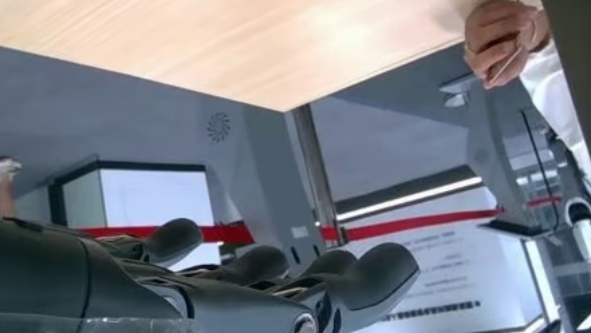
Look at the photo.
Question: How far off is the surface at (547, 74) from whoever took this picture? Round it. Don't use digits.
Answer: ninety-one centimetres

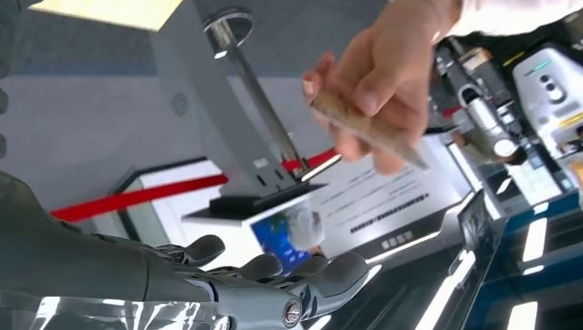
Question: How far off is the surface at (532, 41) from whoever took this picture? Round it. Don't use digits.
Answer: one hundred seventy-five centimetres

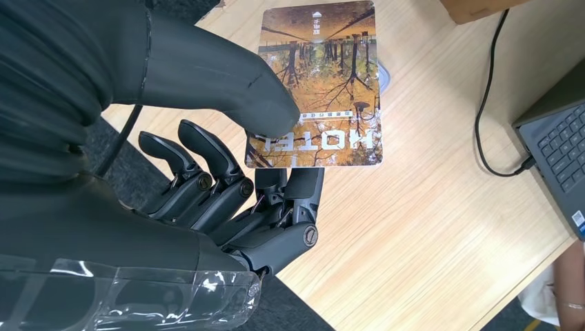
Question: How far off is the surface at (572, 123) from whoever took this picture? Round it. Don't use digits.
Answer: forty-four centimetres

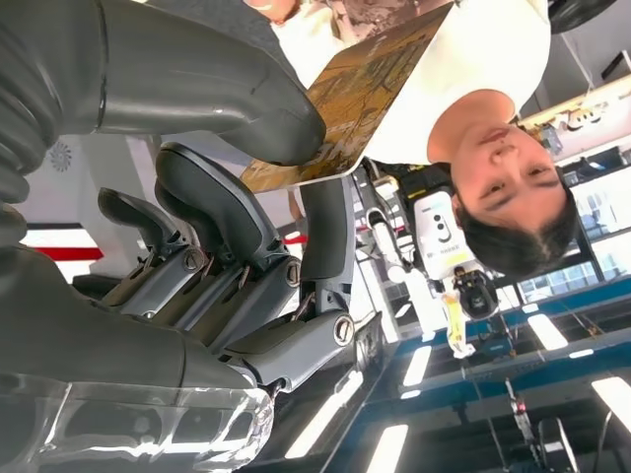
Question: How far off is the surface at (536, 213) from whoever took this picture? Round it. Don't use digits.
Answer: sixty-two centimetres

